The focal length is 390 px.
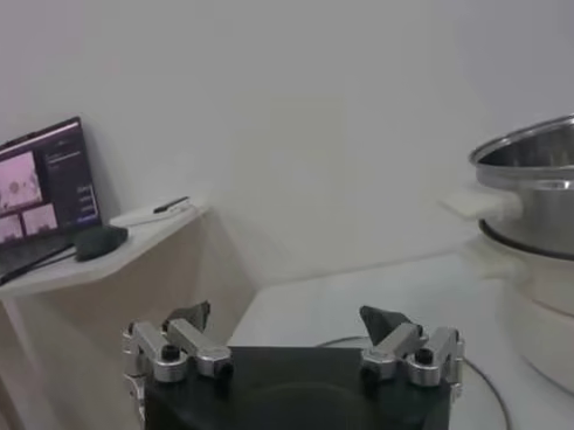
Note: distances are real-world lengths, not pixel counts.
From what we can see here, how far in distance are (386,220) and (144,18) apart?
62.5 centimetres

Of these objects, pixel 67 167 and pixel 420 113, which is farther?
pixel 67 167

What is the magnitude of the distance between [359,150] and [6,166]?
0.835 metres

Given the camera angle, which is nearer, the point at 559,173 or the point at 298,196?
the point at 559,173

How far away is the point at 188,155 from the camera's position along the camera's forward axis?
2.644ft

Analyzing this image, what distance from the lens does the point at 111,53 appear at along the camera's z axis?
792 millimetres

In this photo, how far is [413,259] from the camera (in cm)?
73.5

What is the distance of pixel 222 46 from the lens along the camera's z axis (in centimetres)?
73.6

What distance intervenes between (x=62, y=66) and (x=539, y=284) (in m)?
0.948

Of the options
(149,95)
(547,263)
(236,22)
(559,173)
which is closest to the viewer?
(559,173)

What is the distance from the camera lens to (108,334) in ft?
3.205

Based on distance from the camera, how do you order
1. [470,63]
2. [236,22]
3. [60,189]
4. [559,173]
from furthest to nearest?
[60,189]
[236,22]
[470,63]
[559,173]

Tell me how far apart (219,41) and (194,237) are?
1.338ft

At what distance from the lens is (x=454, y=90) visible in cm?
66.2

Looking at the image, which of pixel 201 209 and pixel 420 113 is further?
pixel 201 209

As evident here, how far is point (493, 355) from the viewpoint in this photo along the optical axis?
439 mm

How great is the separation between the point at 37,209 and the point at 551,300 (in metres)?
0.993

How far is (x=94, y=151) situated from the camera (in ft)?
2.809

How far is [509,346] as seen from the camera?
0.445 m

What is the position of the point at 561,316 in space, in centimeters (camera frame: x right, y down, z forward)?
(23.8, 8.7, 33.9)

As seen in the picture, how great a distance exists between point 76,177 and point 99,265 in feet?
1.393

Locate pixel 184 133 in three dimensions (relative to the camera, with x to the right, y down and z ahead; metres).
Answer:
(-0.216, -0.170, 0.796)

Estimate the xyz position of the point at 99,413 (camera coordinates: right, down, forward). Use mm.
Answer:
(-530, 560, 1057)
